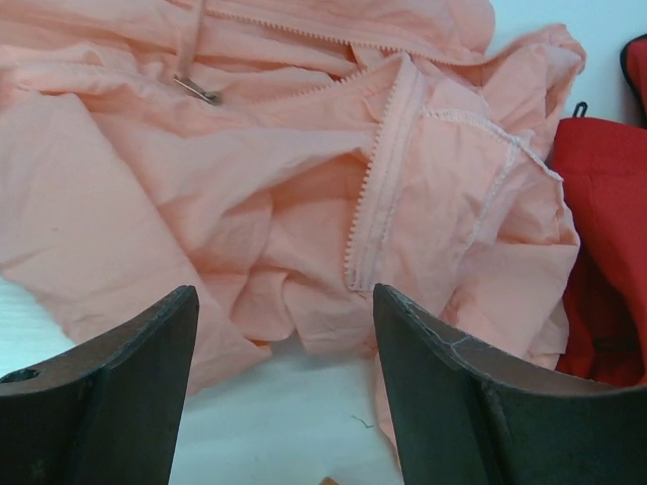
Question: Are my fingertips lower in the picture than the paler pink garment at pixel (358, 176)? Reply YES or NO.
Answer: YES.

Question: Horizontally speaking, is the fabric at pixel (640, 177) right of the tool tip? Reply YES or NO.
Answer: YES

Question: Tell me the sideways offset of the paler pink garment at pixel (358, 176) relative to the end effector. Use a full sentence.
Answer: Relative to the jaws, the side-to-side position of the paler pink garment at pixel (358, 176) is 3.7 centimeters to the right.

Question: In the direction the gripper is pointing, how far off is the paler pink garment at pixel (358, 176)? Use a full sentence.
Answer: The along-axis distance from the fingertips to the paler pink garment at pixel (358, 176) works out to 8.6 centimeters.

